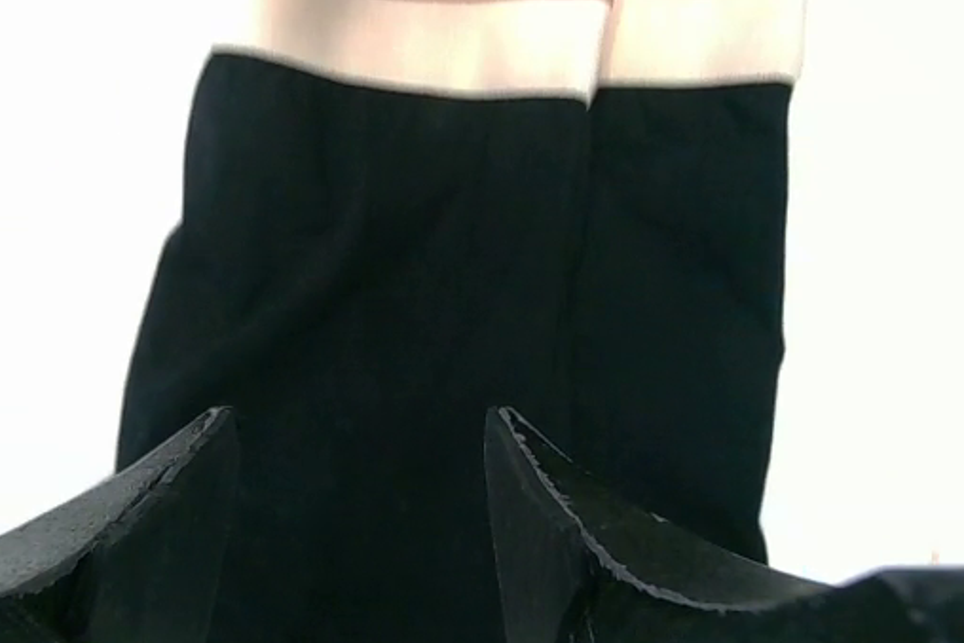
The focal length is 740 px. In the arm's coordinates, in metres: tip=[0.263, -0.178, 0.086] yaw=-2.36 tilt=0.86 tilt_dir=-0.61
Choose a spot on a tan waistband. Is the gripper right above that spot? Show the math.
Tan waistband: at (427, 31)
Where the gripper would land: (421, 382)
Offset right in the picture ≈ 0.001 m
Offset up in the picture ≈ 0.102 m
Picture right, in the arm's axes = (cos(yaw), sin(yaw)) = (cos(-2.36), sin(-2.36)) = (-0.710, -0.704)
Picture up, in the arm's axes = (-sin(yaw), cos(yaw)) = (0.704, -0.710)
Move = offset right × picture right + offset up × picture up = 0.001 × (-0.710, -0.704) + 0.102 × (0.704, -0.710) = (0.071, -0.073) m
New position = tip + move = (0.263, -0.178) + (0.071, -0.073) = (0.334, -0.251) m
Distance to move = √(0.071² + (-0.073)²) = 0.102 m
Lined up (within 0.02 m)? 0.102 ≥ 0.02, so no
